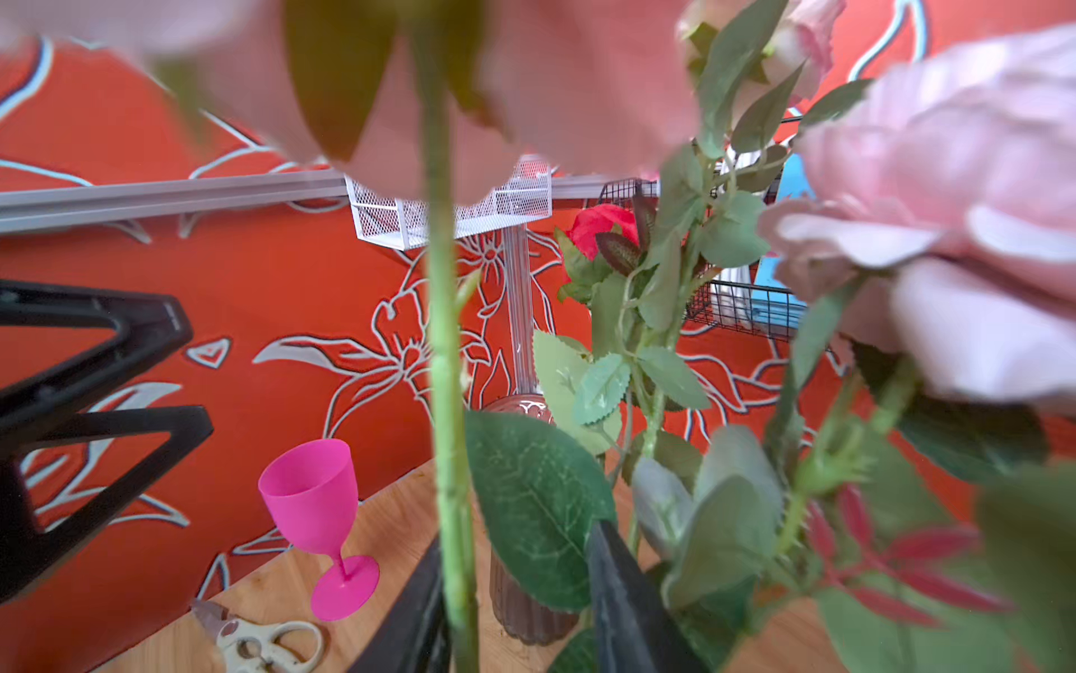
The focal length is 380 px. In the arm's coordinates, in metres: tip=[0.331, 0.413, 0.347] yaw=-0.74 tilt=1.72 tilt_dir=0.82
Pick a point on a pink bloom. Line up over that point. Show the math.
Pink bloom: pixel (943, 171)
Going straight down, the gripper lands at: (520, 539)
Error right in the picture ≈ 0.075 m
Error up in the picture ≈ -0.010 m (as if seen from straight overhead; perspective puts the point's pixel above the landing spot)
Picture right, in the arm's axes = (cos(yaw), sin(yaw)) = (cos(-0.74), sin(-0.74)) = (0.738, -0.674)
Picture up, in the arm's axes = (-sin(yaw), cos(yaw)) = (0.674, 0.738)
Move = error right * picture right + error up * picture up = 0.075 * (0.738, -0.674) + (-0.010) * (0.674, 0.738) = (0.049, -0.058) m
Goal = tip + move = (0.331, 0.413) + (0.049, -0.058) = (0.380, 0.355) m
Distance to move = sqrt(0.049^2 + (-0.058)^2) = 0.076 m
Already lined up (within 0.02 m)? 0.076 >= 0.02, so no
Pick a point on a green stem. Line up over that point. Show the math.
Green stem: pixel (450, 450)
Going straight down, the gripper lands at: (520, 539)
Error right in the picture ≈ -0.009 m
Error up in the picture ≈ -0.017 m (as if seen from straight overhead; perspective puts the point's pixel above the landing spot)
Picture right, in the arm's axes = (cos(yaw), sin(yaw)) = (cos(-0.74), sin(-0.74)) = (0.738, -0.674)
Picture up, in the arm's axes = (-sin(yaw), cos(yaw)) = (0.674, 0.738)
Move = error right * picture right + error up * picture up = -0.009 * (0.738, -0.674) + (-0.017) * (0.674, 0.738) = (-0.018, -0.006) m
Goal = tip + move = (0.331, 0.413) + (-0.018, -0.006) = (0.313, 0.407) m
Distance to move = sqrt((-0.018)^2 + (-0.006)^2) = 0.019 m
Already lined up (within 0.02 m)? 0.019 < 0.02, so yes
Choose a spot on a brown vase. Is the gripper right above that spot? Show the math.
Brown vase: pixel (524, 629)
Going straight down, the gripper lands at: (520, 539)
Error right in the picture ≈ -0.029 m
Error up in the picture ≈ 0.187 m (as if seen from straight overhead; perspective puts the point's pixel below the landing spot)
Picture right, in the arm's axes = (cos(yaw), sin(yaw)) = (cos(-0.74), sin(-0.74)) = (0.738, -0.674)
Picture up, in the arm's axes = (-sin(yaw), cos(yaw)) = (0.674, 0.738)
Move = error right * picture right + error up * picture up = -0.029 * (0.738, -0.674) + 0.187 * (0.674, 0.738) = (0.105, 0.158) m
Goal = tip + move = (0.331, 0.413) + (0.105, 0.158) = (0.436, 0.571) m
Distance to move = sqrt(0.105^2 + 0.158^2) = 0.190 m
Lined up (within 0.02 m)? 0.190 >= 0.02, so no
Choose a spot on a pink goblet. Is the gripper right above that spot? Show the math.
Pink goblet: pixel (311, 468)
Going straight down, the gripper lands at: (520, 539)
Error right in the picture ≈ -0.252 m
Error up in the picture ≈ 0.276 m
Picture right, in the arm's axes = (cos(yaw), sin(yaw)) = (cos(-0.74), sin(-0.74)) = (0.738, -0.674)
Picture up, in the arm's axes = (-sin(yaw), cos(yaw)) = (0.674, 0.738)
Move = error right * picture right + error up * picture up = -0.252 * (0.738, -0.674) + 0.276 * (0.674, 0.738) = (0.000, 0.374) m
Goal = tip + move = (0.331, 0.413) + (0.000, 0.374) = (0.331, 0.787) m
Distance to move = sqrt(0.000^2 + 0.374^2) = 0.374 m
Lined up (within 0.02 m)? 0.374 >= 0.02, so no
